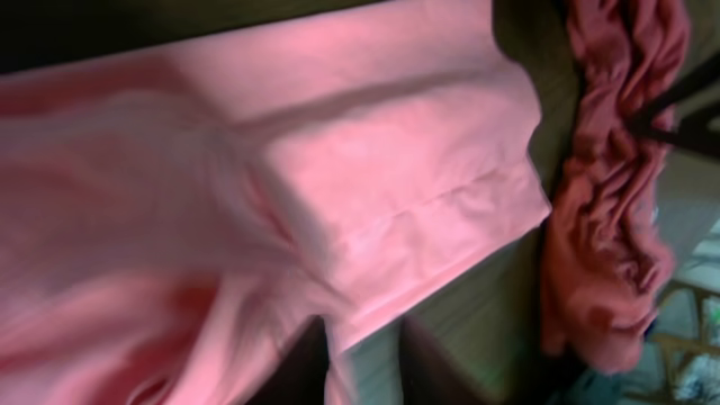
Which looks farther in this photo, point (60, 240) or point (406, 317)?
point (406, 317)

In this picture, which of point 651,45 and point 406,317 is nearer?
point 406,317

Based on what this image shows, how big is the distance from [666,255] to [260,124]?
0.46 m

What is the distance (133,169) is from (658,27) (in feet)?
1.42

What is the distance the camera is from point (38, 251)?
0.17 meters

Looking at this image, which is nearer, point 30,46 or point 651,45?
point 30,46

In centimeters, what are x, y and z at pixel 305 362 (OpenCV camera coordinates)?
(-1.1, 2.9, 6.7)

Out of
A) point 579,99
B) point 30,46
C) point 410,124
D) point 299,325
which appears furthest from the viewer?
point 579,99

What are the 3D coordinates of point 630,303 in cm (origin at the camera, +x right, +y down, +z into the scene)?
(23.5, 8.8, 31.8)

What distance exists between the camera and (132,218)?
0.18 meters

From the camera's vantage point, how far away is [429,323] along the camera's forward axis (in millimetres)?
278

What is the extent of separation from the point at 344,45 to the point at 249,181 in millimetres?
108

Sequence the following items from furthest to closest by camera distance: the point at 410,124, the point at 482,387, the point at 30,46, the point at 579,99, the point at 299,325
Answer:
the point at 579,99 → the point at 482,387 → the point at 410,124 → the point at 299,325 → the point at 30,46

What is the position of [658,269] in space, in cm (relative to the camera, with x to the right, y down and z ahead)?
(29.5, 6.6, 36.1)

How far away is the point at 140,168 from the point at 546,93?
0.33 m

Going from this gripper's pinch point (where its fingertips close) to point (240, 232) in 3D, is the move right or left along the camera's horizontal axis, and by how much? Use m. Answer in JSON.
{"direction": "left", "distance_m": 0.069}

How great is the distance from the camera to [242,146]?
208 millimetres

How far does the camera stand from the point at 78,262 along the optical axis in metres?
0.17

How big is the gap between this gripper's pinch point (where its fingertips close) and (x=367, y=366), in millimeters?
177

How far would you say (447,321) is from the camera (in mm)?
286

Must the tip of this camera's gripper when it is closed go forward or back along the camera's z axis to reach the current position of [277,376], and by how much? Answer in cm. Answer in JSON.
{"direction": "back", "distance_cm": 3.3}

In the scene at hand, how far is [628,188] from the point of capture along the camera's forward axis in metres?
0.36

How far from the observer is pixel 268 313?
21.9 centimetres

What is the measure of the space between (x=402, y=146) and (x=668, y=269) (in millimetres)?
372

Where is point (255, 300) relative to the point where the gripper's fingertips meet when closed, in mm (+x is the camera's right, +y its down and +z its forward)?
(-62, 24, 120)

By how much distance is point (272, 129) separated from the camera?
21.6cm

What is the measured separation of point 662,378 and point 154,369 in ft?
6.91
